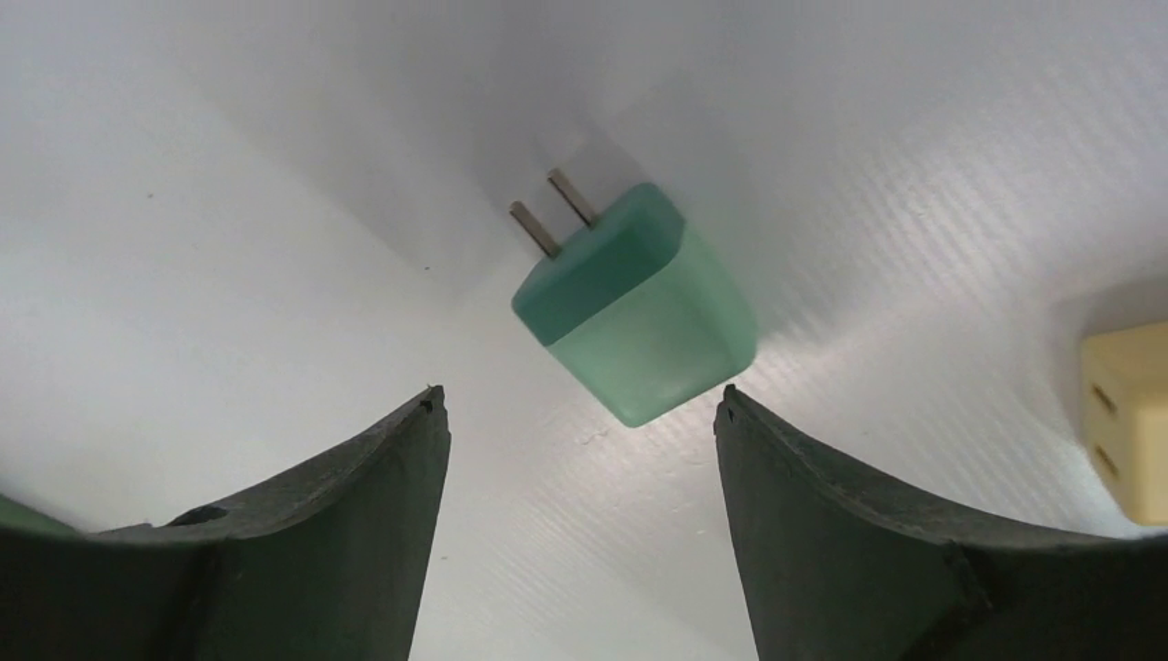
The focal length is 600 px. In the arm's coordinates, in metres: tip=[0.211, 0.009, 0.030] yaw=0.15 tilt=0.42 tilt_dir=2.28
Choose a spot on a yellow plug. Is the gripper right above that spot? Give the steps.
Yellow plug: pixel (1127, 420)
Spot straight below the gripper: (602, 349)
Offset right in the picture ≈ 0.115 m
Offset up in the picture ≈ 0.014 m (measured parallel to the ground, though from here the point appears below the landing spot)
Picture right, in the arm's axes = (cos(yaw), sin(yaw)) = (cos(0.15), sin(0.15)) = (0.989, 0.149)
Picture up, in the arm's axes = (-sin(yaw), cos(yaw)) = (-0.149, 0.989)
Move = offset right · picture right + offset up · picture up = 0.115 · (0.989, 0.149) + 0.014 · (-0.149, 0.989) = (0.112, 0.031) m
Goal = tip + move = (0.211, 0.009) + (0.112, 0.031) = (0.323, 0.040) m
Distance to move = √(0.112² + 0.031²) = 0.116 m
Lined up (within 0.02 m)? 0.116 ≥ 0.02, so no
